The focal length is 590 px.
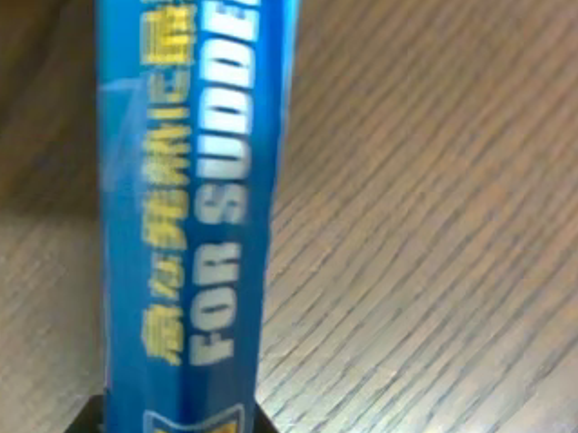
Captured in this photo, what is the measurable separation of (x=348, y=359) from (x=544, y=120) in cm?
8.4

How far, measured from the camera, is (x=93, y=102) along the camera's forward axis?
154 millimetres

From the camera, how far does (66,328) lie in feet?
0.514

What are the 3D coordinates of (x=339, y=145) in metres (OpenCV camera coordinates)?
(0.013, -0.019, 0.167)

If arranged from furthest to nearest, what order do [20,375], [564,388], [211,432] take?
[564,388] → [20,375] → [211,432]

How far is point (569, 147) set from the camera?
0.584 feet

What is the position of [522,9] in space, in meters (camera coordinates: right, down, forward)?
(0.061, -0.055, 0.174)

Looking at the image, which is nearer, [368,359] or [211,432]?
[211,432]

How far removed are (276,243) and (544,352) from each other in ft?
0.267

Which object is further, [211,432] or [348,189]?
[348,189]

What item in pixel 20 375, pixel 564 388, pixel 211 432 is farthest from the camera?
pixel 564 388

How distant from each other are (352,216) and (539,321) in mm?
60

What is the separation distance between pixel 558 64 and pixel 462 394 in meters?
0.094

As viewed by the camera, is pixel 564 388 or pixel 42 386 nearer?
pixel 42 386

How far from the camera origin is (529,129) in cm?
17.6

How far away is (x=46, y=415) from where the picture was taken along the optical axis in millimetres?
157

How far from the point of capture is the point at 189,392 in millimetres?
58

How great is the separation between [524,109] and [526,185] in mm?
21

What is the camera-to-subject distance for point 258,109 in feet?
0.192

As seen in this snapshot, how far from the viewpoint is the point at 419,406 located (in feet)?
0.576

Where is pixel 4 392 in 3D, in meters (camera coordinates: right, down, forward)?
(-0.081, 0.050, 0.155)

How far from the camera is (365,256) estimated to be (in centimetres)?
17.0

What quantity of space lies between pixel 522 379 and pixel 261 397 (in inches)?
2.90
